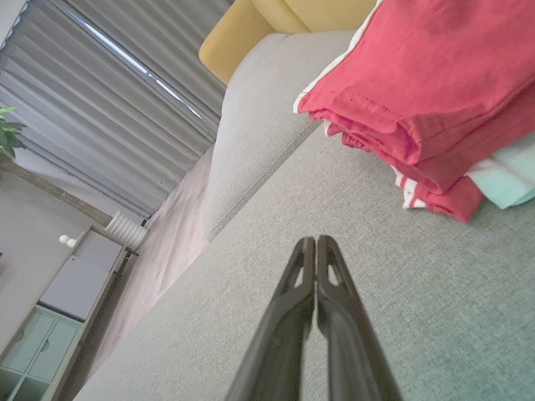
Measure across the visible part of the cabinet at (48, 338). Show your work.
Physical size ≈ 36.6 cm
Edges: (23, 322), (75, 355)
Size in pixels = √((75 - 23)² + (355 - 322)²) = 62 px
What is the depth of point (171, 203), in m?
3.333
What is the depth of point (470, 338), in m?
0.131
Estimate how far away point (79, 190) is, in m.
3.397
